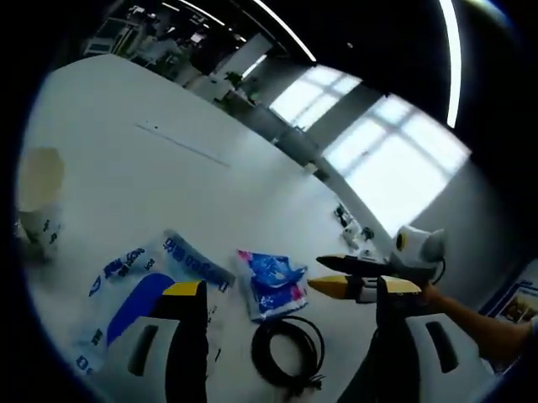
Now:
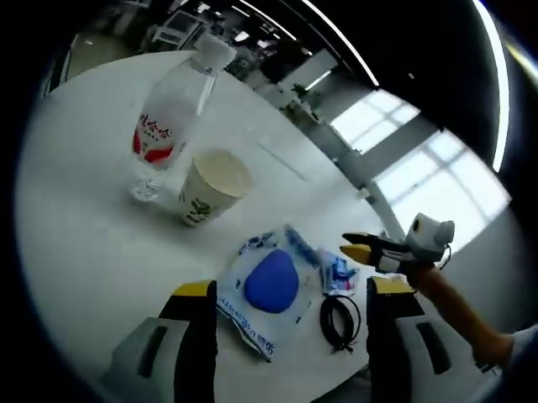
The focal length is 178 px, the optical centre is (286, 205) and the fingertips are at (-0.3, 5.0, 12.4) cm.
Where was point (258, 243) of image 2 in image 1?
[120, 269]
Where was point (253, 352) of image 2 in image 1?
out of view
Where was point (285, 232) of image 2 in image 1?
[165, 244]
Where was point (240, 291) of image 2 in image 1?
[102, 347]
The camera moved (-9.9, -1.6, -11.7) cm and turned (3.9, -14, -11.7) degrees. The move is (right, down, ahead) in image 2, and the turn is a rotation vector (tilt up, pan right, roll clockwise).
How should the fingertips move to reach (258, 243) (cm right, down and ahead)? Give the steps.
Match in image 1: (120, 269)
Lens distortion: too large to triangulate
Estimated depth: about 25.7 cm
Right of the camera = (x - centre x) * depth / focal length = (258 - 286) * 25.7 / 178 = -4.0 cm
Down from the camera = (y - centre y) * depth / focal length = (243 - 205) * 25.7 / 178 = 5.5 cm
Offset = (right, down, depth) - fingertips = (-4.0, 5.5, 25.7) - (-0.3, 5.0, 12.4) = (-3.7, 0.5, 13.3) cm
Between the fingers? no
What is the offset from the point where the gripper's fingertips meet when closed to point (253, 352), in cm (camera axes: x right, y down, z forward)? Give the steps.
Match in image 1: out of view, so can't triangulate
Estimated depth: about 15.0 cm
Right of the camera: about -3.8 cm
Down from the camera: about 16.7 cm
Offset = (right, down, depth) - fingertips = (-3.8, 16.7, 15.0) - (-0.3, 5.0, 12.4) = (-3.5, 11.7, 2.6) cm
Between the fingers? no
